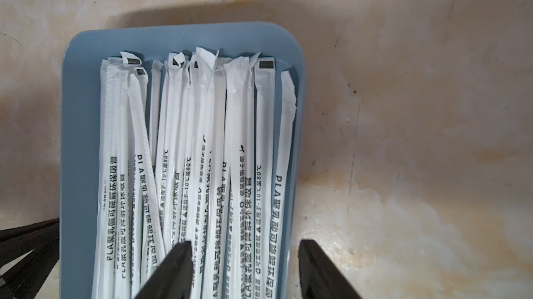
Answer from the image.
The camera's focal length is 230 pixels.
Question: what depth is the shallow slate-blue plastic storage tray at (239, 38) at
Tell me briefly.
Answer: Close to 15.0 centimetres.

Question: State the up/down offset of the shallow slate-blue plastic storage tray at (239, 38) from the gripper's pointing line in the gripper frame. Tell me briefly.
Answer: 7.3 centimetres up relative to the gripper axis.

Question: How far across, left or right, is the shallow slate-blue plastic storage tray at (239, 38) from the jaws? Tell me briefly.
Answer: Estimate: 0.3 centimetres left.

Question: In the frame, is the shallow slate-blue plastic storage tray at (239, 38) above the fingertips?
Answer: Yes.

